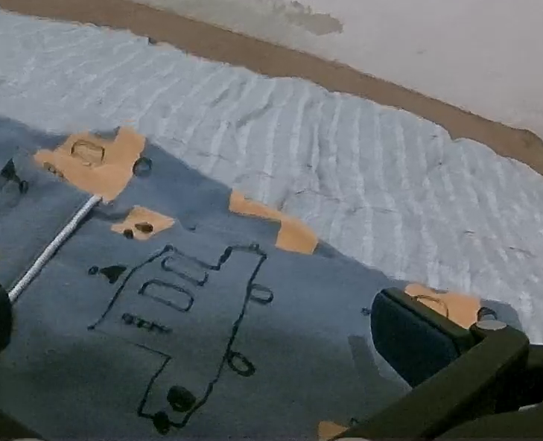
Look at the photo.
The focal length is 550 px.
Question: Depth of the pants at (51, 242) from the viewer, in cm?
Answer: 17.5cm

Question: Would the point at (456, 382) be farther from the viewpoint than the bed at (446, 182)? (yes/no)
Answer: No

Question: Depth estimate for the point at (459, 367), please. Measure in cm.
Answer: 8.3cm

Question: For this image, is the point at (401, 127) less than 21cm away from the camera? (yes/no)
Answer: No

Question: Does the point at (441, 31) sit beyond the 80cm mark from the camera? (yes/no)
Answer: Yes

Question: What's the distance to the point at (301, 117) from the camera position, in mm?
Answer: 466mm

